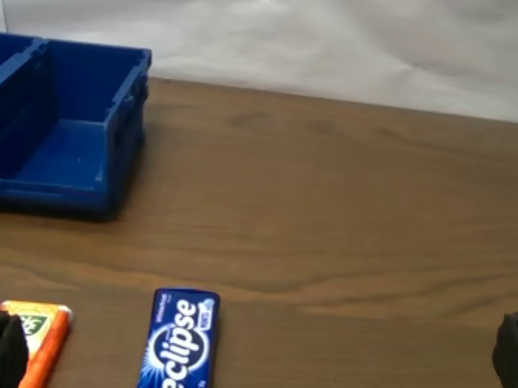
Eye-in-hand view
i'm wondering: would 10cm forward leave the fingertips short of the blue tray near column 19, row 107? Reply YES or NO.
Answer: YES
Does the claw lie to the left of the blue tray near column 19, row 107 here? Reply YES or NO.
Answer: NO
